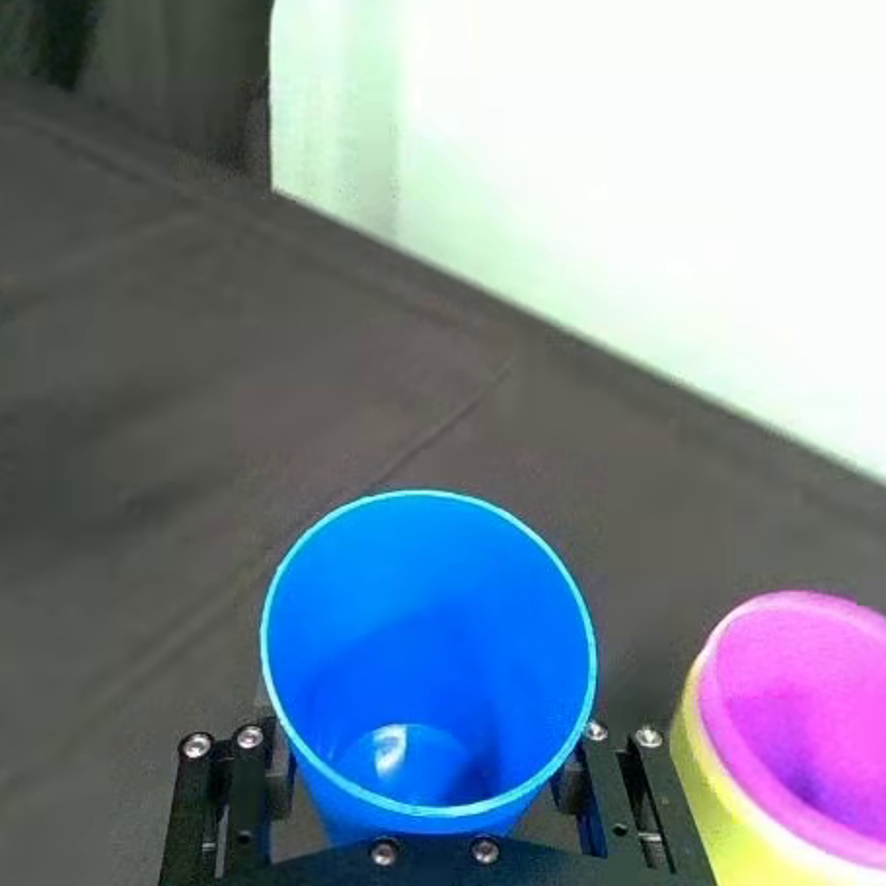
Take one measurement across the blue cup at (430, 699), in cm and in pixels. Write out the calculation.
Real size ≈ 6.4 cm
Edges: (420, 492), (437, 832)
Size in pixels = √((437 - 420)² + (832 - 492)²) = 340 px
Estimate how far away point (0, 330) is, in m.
0.42
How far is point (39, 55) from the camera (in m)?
0.73
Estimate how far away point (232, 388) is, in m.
0.40
